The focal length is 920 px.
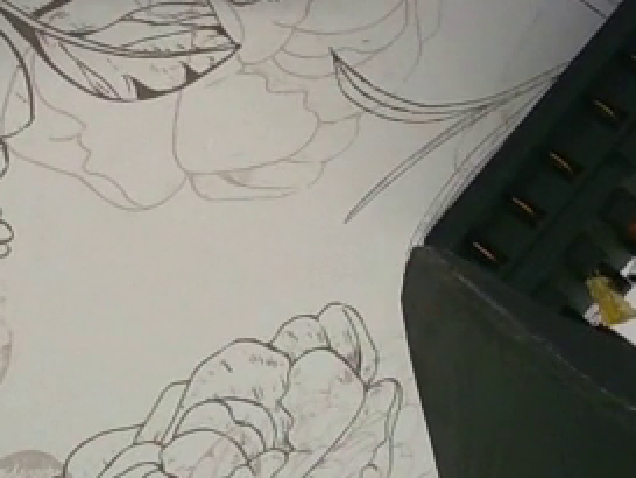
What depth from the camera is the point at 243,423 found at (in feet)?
0.811

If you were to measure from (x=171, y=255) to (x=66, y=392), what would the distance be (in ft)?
0.128

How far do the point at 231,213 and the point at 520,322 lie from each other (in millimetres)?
101

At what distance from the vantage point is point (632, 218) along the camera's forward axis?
24.0cm

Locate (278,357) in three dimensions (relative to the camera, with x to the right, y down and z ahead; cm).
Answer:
(-1.1, 3.0, 24.1)

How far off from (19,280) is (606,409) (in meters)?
0.123

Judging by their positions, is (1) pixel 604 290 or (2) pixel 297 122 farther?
(1) pixel 604 290

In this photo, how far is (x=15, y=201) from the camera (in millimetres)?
165

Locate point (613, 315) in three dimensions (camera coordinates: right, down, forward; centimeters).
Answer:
(7.5, 1.9, 25.0)

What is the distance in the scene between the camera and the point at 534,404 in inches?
3.95

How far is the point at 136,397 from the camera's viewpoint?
0.216 metres

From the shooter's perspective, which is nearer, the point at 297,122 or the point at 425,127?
the point at 297,122

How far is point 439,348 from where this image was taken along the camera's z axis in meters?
0.133

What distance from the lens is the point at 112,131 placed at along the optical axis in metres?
0.170

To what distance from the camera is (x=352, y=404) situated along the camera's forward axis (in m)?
0.275

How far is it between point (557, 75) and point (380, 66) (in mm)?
65

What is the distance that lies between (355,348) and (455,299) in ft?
0.445

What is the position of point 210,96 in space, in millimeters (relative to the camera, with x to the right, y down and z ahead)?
(-22, -29, 181)

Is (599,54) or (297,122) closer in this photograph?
(297,122)

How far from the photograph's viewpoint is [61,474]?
8.44 inches

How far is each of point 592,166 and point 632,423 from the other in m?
0.166
